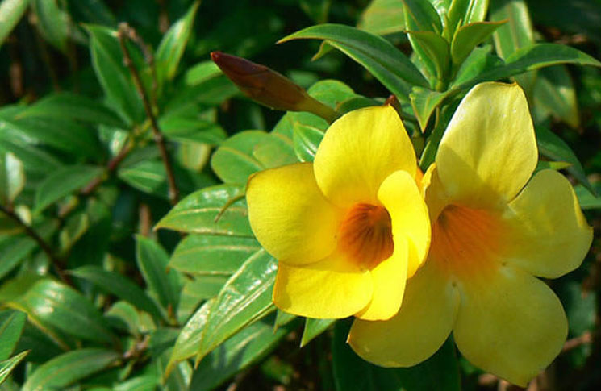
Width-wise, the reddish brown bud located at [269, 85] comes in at 0.9 centimetres.
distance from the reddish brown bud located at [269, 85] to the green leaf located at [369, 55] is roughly 3.2 centimetres
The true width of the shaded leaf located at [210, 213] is 1.6 centimetres.
